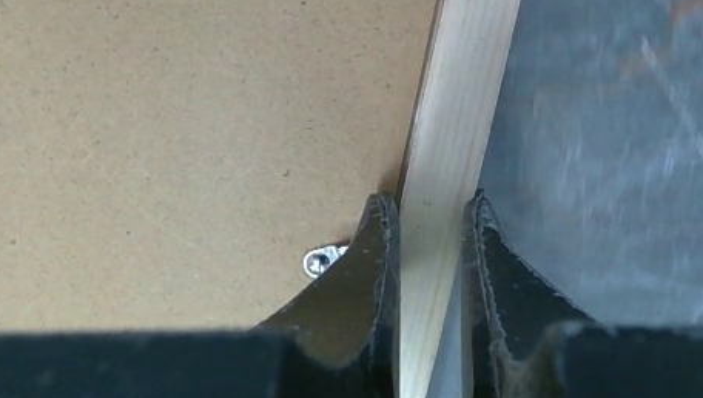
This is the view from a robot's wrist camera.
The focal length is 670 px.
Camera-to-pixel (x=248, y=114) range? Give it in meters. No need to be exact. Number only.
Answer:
0.16
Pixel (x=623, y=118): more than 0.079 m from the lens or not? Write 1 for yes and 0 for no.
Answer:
1
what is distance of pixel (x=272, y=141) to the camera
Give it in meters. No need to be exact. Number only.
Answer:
0.16
